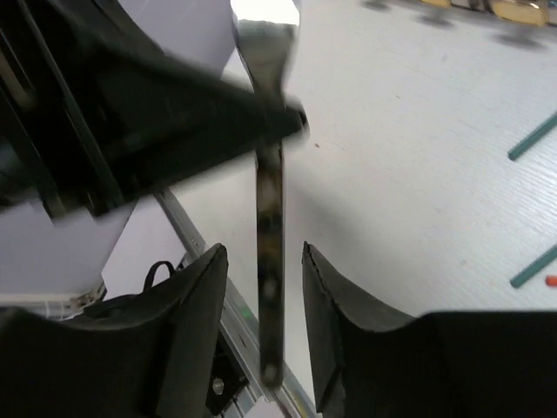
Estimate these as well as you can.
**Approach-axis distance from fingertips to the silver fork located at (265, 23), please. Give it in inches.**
It's 2.1 inches.

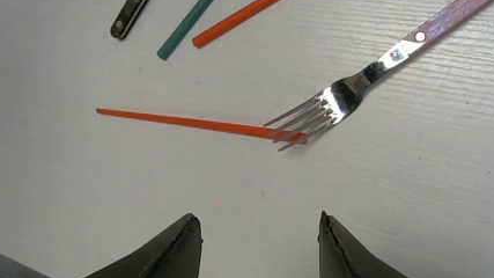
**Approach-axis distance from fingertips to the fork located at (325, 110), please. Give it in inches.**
It's 5.7 inches.

